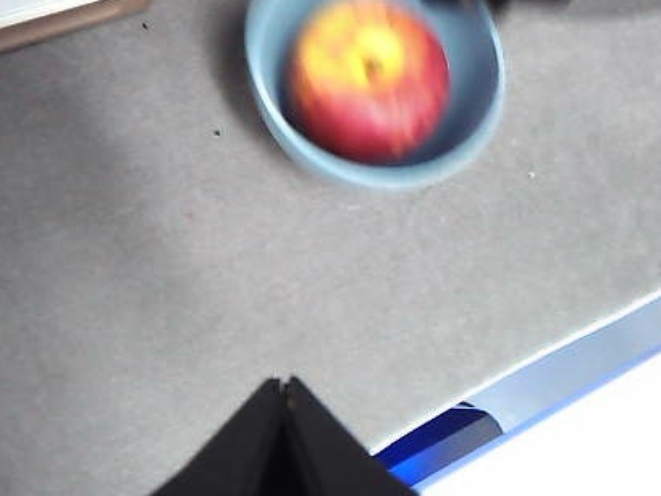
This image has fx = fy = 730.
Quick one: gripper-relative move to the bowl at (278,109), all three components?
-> 0.3 centimetres to the left / 0.8 centimetres up / 27.7 centimetres forward
